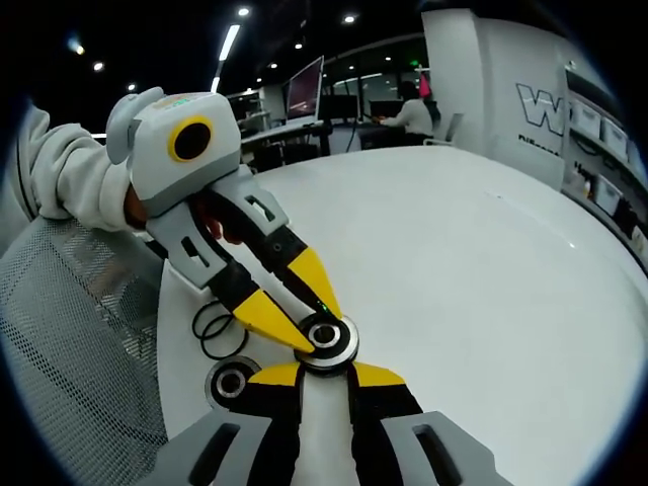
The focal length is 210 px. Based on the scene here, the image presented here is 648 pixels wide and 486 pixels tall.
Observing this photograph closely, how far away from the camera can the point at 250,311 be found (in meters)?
0.104

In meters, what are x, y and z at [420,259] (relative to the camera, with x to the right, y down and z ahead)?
(0.095, 0.002, 0.202)

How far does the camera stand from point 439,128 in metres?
1.794

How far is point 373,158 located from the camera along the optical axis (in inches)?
22.40

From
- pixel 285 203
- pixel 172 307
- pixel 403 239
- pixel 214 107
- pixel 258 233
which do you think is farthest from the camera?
pixel 285 203

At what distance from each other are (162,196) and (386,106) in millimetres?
3590

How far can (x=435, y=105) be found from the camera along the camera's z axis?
5.469ft

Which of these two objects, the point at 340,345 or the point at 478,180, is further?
the point at 478,180

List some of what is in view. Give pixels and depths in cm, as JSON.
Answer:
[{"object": "wheel", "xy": [230, 383], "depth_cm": 10.0}]

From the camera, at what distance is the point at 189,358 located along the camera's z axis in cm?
13.0

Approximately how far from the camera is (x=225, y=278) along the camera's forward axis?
0.107 meters

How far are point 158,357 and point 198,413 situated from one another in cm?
7.0

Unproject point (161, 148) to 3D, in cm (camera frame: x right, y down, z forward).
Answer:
(-8.1, -5.4, 7.2)

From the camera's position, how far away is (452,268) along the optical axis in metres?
0.187

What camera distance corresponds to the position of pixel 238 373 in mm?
105

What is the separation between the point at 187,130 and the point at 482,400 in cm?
23.5

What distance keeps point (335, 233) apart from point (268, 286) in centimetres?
10.4

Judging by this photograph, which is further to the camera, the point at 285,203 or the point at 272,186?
the point at 272,186
